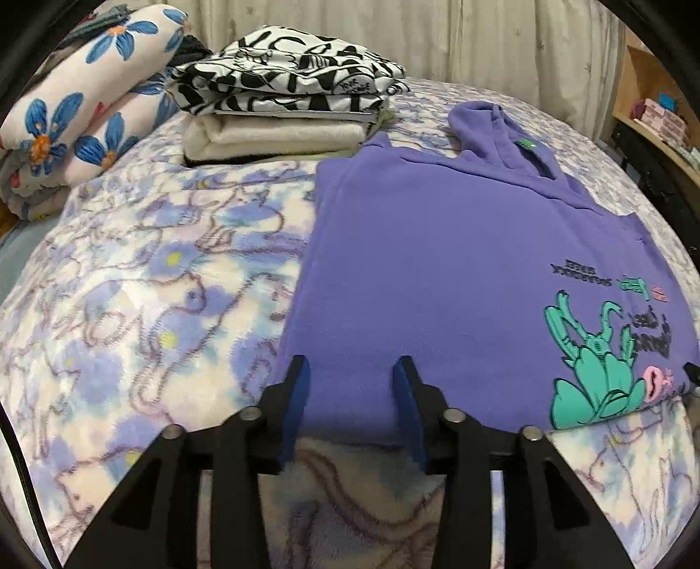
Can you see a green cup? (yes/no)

no

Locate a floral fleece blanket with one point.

<145, 307>

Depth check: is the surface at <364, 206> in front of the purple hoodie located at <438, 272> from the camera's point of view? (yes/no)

no

